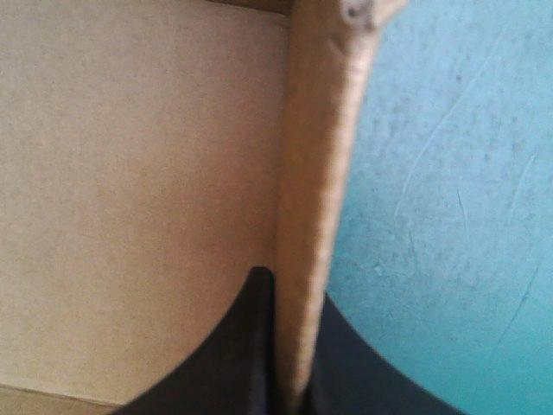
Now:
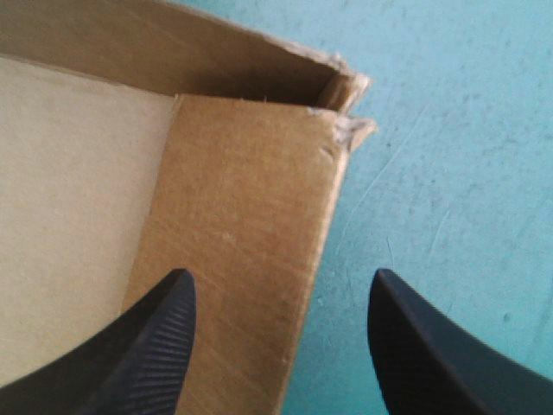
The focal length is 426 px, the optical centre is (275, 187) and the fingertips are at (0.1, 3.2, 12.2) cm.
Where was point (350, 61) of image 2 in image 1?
out of view
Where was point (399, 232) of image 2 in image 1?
[473, 183]
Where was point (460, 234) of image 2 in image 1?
[548, 183]
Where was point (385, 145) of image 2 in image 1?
[455, 79]
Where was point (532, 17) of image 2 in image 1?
out of view
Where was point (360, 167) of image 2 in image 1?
[424, 106]
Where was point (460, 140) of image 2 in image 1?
[547, 67]
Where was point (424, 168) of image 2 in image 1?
[503, 103]
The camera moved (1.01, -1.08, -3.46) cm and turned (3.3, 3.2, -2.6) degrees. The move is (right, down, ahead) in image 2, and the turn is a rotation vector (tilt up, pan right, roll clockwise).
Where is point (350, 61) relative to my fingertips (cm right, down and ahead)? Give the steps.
Match in image 1: out of view, so can't triangulate
Estimated depth: about 22.5 cm
Right of the camera = (x - centre x) * depth / focal length = (350 - 275) * 22.5 / 426 = 4.0 cm
Down from the camera = (y - centre y) * depth / focal length = (61 - 187) * 22.5 / 426 = -6.7 cm
From the fingertips = (right, down, depth) - fingertips = (4.0, -6.7, 22.5) - (0.1, 3.2, 12.2) = (3.9, -9.9, 10.3) cm
Would the fingertips close on that exact spot? no
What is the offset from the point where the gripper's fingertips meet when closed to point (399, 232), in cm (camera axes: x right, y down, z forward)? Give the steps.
Match in image 1: (473, 183)
Lens distortion: small
With the camera's turn undone = (473, 183) rotated by (-3.3, -3.2, 2.6) degrees = (445, 216)
Parallax in x = 445 - 399 = 46 px
Pixels from centre = 445 - 275 = 170 px
Depth = (focal length * move right - pixels from centre * move ahead) / parallax = (426 * 1.01 - 170 * (-3.46)) / 46 = (430.26 - (-588.2)) / 46 = 1018.46 / 46 = 22.1 cm
Right of the camera = (x - centre x) * depth / focal length = (399 - 275) * 22.1 / 426 = 6.4 cm
Down from the camera = (y - centre y) * depth / focal length = (232 - 187) * 22.1 / 426 = 2.3 cm
From the fingertips = (right, down, depth) - fingertips = (6.4, 2.3, 22.1) - (0.1, 3.2, 12.2) = (6.3, -0.9, 9.9) cm
Would the fingertips close on that exact spot? no
